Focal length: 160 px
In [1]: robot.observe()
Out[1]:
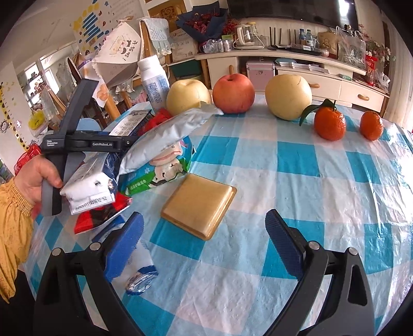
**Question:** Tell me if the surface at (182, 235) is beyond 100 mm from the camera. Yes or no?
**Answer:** yes

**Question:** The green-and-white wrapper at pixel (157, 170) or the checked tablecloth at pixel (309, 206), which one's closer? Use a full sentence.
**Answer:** Of the checked tablecloth at pixel (309, 206) and the green-and-white wrapper at pixel (157, 170), the shallower in depth is the checked tablecloth.

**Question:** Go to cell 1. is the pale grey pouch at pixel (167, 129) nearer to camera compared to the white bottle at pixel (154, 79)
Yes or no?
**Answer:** yes

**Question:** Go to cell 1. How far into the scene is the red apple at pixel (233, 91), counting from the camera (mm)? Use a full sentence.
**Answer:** Looking through the camera, the red apple at pixel (233, 91) is about 234 mm away.

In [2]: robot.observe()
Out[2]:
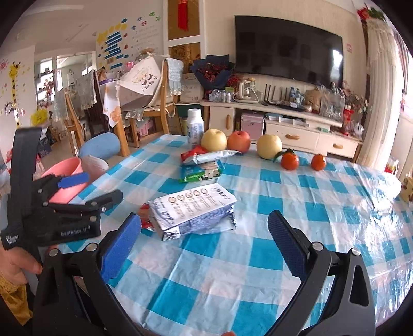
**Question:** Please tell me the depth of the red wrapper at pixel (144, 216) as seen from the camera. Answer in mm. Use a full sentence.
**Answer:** From where the picture was taken, the red wrapper at pixel (144, 216) is about 267 mm away.

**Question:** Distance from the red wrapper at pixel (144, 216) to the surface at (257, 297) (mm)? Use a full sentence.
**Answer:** The vector from the surface at (257, 297) to the red wrapper at pixel (144, 216) has a length of 231 mm.

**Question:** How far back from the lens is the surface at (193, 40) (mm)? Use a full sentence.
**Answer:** The photo places the surface at (193, 40) at a depth of 1368 mm.

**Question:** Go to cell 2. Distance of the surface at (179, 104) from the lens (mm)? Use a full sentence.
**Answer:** The distance between the lens and the surface at (179, 104) is 1610 mm.

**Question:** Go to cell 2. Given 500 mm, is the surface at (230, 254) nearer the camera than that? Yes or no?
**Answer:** yes

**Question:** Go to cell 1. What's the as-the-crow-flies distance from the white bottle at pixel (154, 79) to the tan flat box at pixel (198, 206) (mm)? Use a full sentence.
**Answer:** In the real scene, the white bottle at pixel (154, 79) and the tan flat box at pixel (198, 206) are separated by 232 mm, point to point.

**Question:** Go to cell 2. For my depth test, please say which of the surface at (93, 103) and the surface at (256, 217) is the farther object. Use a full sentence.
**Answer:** Depth comparison of the surface at (93, 103) and the surface at (256, 217): the farther is the surface at (93, 103).

